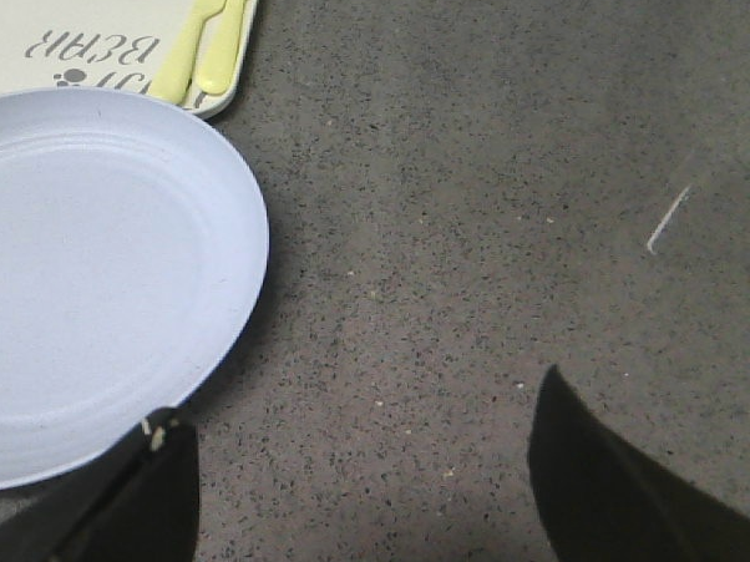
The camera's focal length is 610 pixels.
Question: What distance lies between the plate located at [111, 224] and the tips of the gripper?
Answer: 26 centimetres

